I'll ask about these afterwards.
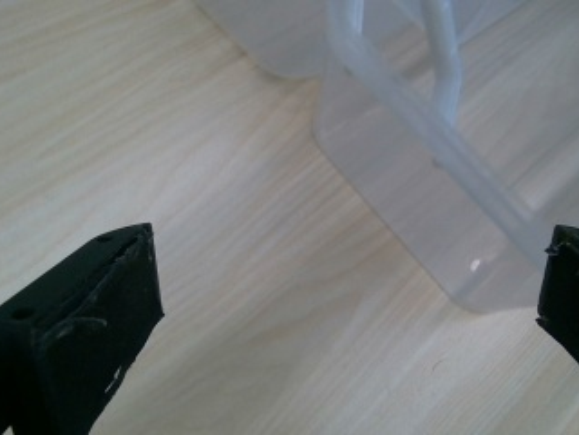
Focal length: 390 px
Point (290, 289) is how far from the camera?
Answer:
about 22.8 centimetres
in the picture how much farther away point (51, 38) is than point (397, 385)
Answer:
about 5.7 centimetres
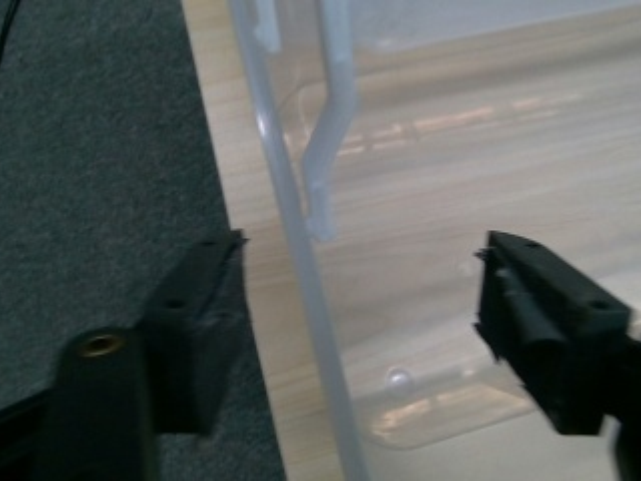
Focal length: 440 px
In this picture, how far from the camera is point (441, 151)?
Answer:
about 21.5 centimetres
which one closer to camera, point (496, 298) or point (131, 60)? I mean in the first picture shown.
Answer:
point (496, 298)
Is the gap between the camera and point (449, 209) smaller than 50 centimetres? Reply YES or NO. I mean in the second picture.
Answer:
YES
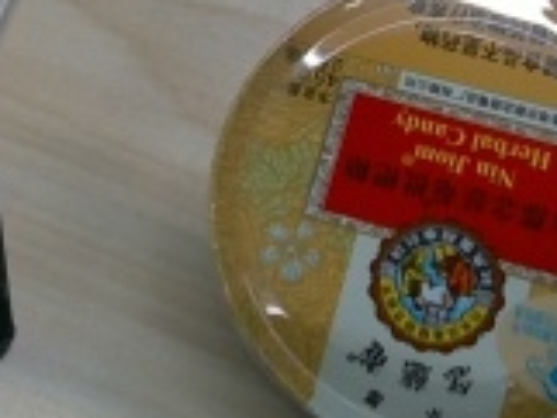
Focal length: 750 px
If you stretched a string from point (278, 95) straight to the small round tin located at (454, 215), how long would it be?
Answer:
about 3.1 centimetres
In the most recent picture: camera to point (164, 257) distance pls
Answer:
about 13.2 centimetres
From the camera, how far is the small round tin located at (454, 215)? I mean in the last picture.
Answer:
about 10.6 centimetres
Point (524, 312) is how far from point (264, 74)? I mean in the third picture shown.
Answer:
about 5.0 centimetres
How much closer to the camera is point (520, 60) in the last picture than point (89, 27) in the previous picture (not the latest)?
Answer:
80.2 centimetres
